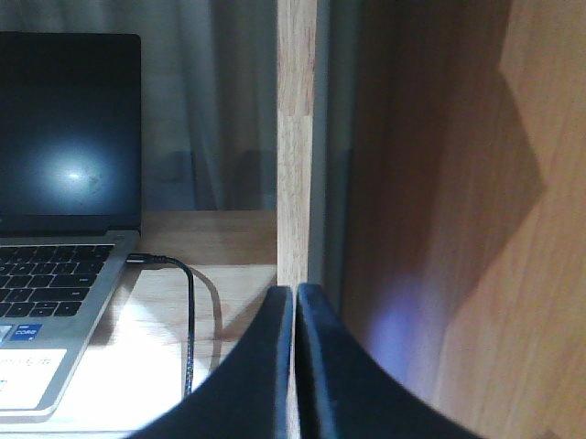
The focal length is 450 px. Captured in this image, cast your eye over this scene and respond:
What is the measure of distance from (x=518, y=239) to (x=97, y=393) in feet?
1.034

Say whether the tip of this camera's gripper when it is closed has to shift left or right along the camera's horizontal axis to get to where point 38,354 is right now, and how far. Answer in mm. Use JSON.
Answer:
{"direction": "left", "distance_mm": 187}

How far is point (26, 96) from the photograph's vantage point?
49.2 centimetres

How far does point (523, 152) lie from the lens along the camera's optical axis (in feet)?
1.021

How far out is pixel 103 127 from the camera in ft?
1.663

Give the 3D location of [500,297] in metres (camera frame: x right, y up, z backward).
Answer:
(0.149, -0.067, -0.329)

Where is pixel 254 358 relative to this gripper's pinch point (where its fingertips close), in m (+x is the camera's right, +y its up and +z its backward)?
(-0.007, 0.002, 0.039)

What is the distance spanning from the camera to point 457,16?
384 mm

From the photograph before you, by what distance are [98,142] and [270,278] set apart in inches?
9.79

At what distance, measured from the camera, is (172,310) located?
15.68 inches

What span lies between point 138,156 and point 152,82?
4.92 inches

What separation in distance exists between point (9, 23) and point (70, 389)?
1.513 feet

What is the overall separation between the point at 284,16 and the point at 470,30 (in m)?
0.226

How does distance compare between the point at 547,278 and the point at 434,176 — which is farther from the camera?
the point at 434,176

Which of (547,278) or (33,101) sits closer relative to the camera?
(547,278)

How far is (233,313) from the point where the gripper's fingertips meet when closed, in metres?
0.290

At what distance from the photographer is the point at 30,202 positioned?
0.501 metres

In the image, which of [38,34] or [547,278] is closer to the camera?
[547,278]

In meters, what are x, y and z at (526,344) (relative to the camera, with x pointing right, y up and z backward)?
(0.166, -0.100, -0.327)

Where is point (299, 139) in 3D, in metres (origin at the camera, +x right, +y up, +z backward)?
(0.003, 0.031, -0.216)

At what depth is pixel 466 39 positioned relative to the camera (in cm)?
37.0

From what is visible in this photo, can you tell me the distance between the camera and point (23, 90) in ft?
1.612

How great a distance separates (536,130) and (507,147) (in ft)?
0.091

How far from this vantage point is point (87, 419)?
0.329 meters

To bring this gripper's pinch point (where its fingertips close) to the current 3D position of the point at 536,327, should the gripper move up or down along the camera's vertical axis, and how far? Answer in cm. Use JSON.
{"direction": "down", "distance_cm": 5.4}
